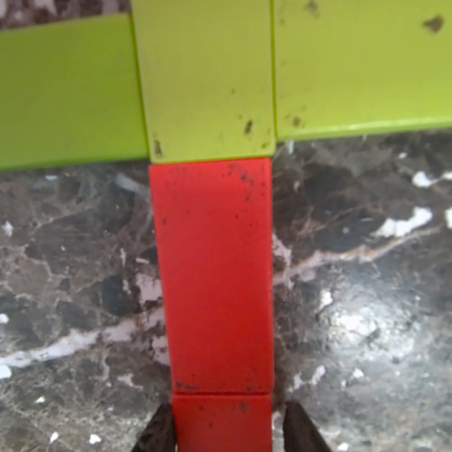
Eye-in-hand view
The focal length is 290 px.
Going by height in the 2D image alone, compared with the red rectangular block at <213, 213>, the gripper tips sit lower.
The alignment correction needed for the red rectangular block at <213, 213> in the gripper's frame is 0.1 in to the left and 2.5 in up.
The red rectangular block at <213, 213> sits 2.5 in from the gripper's fingertips.
